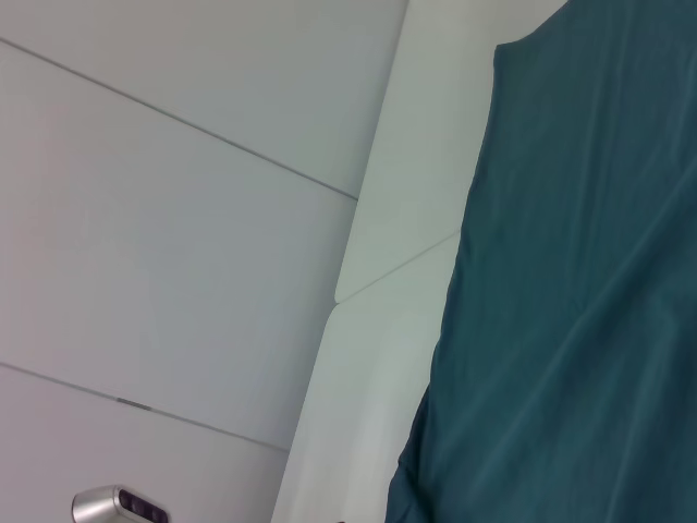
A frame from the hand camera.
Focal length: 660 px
Input: Are the camera and point (212, 490) separated by more than 1.3m?
Output: no
Input: How far is point (343, 148) from me, looking through this camera in metres?
Output: approximately 1.050m
Input: distance camera point (139, 138)
(in metres)
Output: approximately 0.939m
Input: How far away does point (366, 60) sit from the point where this was shot in metres?
Output: approximately 1.106m
